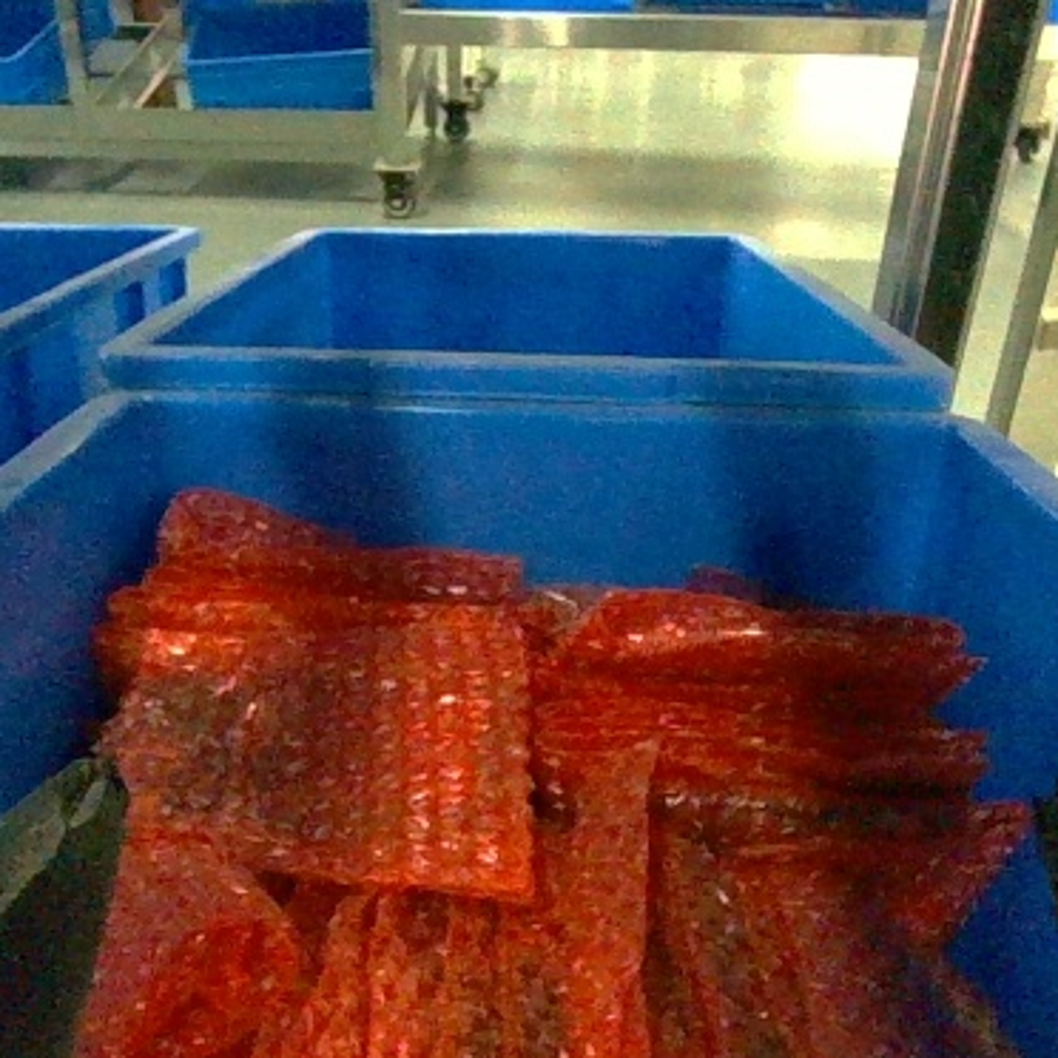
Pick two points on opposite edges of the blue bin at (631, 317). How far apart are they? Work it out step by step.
True span ≈ 35.9 cm
Edges: (178, 306), (886, 324)
Span in pixels = √((886 - 178)² + (324 - 306)²) = 708 px
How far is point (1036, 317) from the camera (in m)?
0.702
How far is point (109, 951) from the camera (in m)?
0.271
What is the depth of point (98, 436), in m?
0.419
